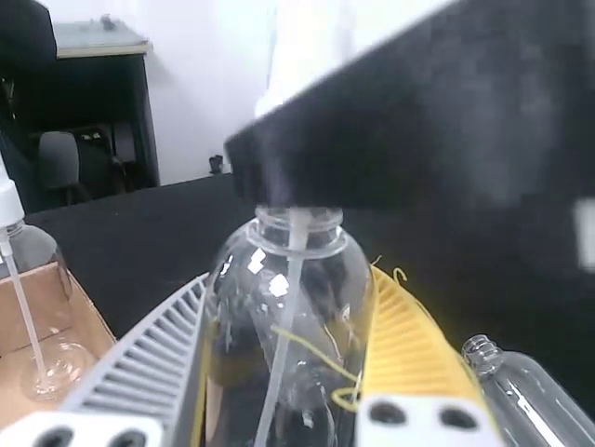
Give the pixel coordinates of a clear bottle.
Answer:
(287, 297)

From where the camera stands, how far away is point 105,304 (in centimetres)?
33.6

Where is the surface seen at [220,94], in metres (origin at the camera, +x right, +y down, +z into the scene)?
(-0.234, -0.434, 1.492)

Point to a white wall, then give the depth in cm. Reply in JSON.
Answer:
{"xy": [205, 83], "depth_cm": 148.0}

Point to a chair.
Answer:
[60, 158]

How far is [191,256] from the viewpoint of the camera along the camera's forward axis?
1.309ft

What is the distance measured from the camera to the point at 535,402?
232 mm

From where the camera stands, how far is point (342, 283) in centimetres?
10.3

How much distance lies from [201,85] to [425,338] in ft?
4.950

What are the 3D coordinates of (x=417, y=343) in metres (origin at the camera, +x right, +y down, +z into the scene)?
(0.029, 0.028, 0.095)

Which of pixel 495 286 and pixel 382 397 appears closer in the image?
pixel 382 397

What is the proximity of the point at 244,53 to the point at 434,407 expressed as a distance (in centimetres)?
146.2

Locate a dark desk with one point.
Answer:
[92, 42]

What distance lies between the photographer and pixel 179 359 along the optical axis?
0.092m

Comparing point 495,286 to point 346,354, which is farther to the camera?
point 495,286

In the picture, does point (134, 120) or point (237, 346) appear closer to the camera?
point (237, 346)

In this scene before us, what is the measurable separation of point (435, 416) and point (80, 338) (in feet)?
0.759

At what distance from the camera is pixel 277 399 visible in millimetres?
102

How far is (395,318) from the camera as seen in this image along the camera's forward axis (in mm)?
103

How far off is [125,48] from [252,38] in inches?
15.56

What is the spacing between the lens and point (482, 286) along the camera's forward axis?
1.225 ft
